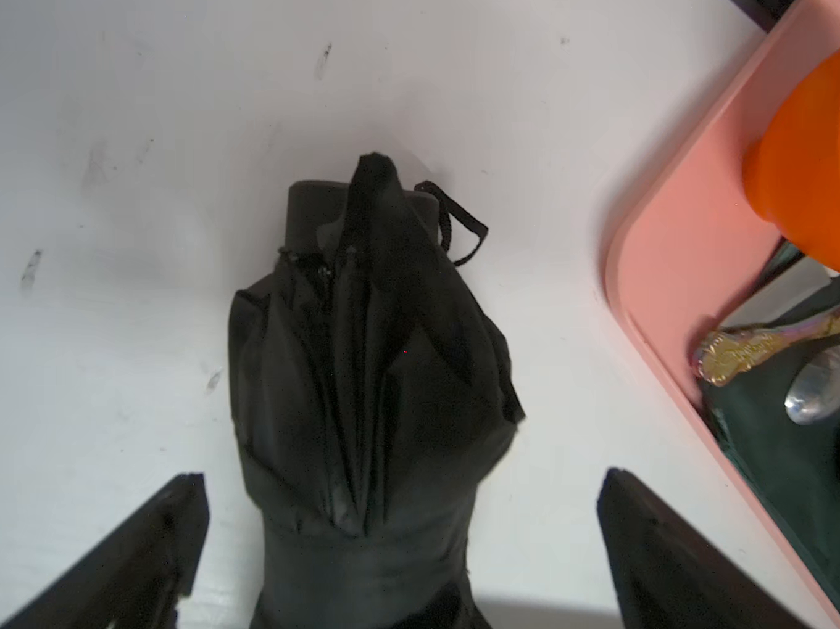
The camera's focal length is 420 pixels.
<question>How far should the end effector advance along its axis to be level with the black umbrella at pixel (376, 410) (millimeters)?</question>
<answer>Around 13mm</answer>
